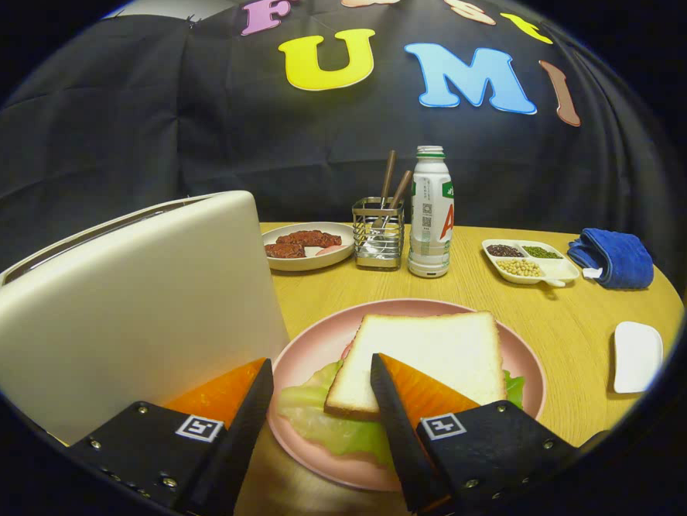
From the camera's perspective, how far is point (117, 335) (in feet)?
0.23

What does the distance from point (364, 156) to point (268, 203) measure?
1.123 ft

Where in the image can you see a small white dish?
(637, 356)

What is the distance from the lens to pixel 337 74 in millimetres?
569

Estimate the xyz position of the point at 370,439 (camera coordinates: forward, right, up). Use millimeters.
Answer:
(110, 18, -120)

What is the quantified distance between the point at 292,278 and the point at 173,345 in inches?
10.93

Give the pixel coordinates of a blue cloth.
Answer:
(613, 259)

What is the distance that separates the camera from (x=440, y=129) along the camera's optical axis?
0.57 metres

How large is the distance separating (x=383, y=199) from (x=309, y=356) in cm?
32.5

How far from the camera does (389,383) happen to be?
0.11m

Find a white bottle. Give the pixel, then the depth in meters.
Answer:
(430, 213), 0.306 meters

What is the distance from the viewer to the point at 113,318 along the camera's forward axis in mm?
68

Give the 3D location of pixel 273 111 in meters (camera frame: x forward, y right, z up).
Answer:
(0.655, -0.212, 0.535)

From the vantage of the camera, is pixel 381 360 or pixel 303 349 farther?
pixel 303 349

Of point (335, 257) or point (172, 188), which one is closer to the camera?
point (335, 257)

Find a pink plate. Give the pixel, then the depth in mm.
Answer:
(524, 361), 145 mm

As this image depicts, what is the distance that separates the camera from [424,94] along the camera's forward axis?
0.54 metres

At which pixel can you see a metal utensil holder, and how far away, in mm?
(379, 235), 367 mm

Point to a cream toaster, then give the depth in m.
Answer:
[133,314], 0.079 m

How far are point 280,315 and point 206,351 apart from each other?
8.6 cm

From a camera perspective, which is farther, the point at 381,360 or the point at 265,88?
the point at 265,88

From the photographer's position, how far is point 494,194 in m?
0.59

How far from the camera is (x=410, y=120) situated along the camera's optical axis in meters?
0.58
